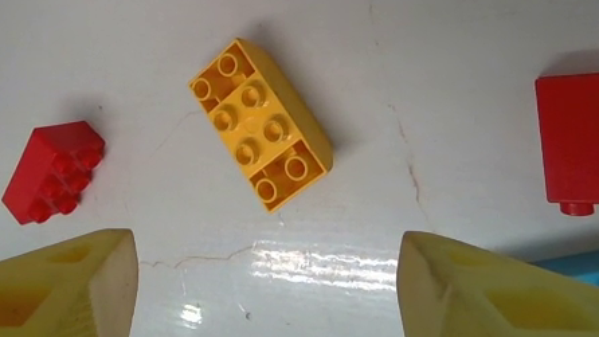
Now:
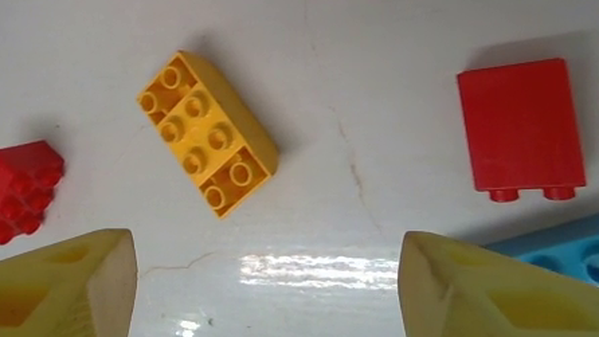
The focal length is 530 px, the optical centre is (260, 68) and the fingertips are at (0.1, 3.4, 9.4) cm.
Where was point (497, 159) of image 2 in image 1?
[573, 170]
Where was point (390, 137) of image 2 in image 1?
[454, 141]
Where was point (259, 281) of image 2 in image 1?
[303, 278]
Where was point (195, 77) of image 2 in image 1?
[253, 66]
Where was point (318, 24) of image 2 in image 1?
[384, 19]
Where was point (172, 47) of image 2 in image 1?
[228, 34]
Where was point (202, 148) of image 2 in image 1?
[256, 139]
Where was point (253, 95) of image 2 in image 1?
[309, 89]
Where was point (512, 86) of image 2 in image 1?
[598, 95]
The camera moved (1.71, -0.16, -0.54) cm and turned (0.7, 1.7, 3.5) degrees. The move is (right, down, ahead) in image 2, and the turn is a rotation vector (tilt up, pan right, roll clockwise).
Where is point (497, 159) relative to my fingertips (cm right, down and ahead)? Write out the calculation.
Match in image 1: (573, 170)
Lens distortion: small
Corrected for the turn = (573, 170) rotated by (-0.7, -1.7, -3.5) degrees = (559, 156)
Shift in x = 559 - 497 = 62 px
Pixels from centre = 559 - 260 = 299 px
Depth = (focal length * move right - pixels from centre * move ahead) / shift = (530 * 1.71 - 299 * (-0.54)) / 62 = (906.3 - (-161.46)) / 62 = 1067.76 / 62 = 17.2 cm
Right of the camera = (x - centre x) * depth / focal length = (497 - 260) * 17.2 / 530 = 7.7 cm
Down from the camera = (y - centre y) * depth / focal length = (159 - 68) * 17.2 / 530 = 3.0 cm
From the fingertips = (right, down, depth) - fingertips = (7.7, 3.0, 17.2) - (0.1, 3.4, 9.4) = (7.6, -0.4, 7.8) cm
Is that point where the fingertips would close? no
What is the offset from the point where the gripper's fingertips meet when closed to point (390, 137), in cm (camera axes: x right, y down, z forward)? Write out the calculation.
Match in image 1: (454, 141)
Lens distortion: small
Corrected for the turn = (454, 141) rotated by (-0.7, -1.7, -3.5) degrees = (441, 135)
Shift in x = 441 - 390 = 51 px
Pixels from centre = 441 - 260 = 181 px
Depth = (focal length * move right - pixels from centre * move ahead) / shift = (530 * 1.71 - 181 * (-0.54)) / 51 = (906.3 - (-97.74)) / 51 = 1004.04 / 51 = 19.7 cm
Right of the camera = (x - centre x) * depth / focal length = (390 - 260) * 19.7 / 530 = 4.8 cm
Down from the camera = (y - centre y) * depth / focal length = (137 - 68) * 19.7 / 530 = 2.6 cm
From the fingertips = (right, down, depth) - fingertips = (4.8, 2.6, 19.7) - (0.1, 3.4, 9.4) = (4.7, -0.8, 10.3) cm
Is that point where the fingertips would close? no
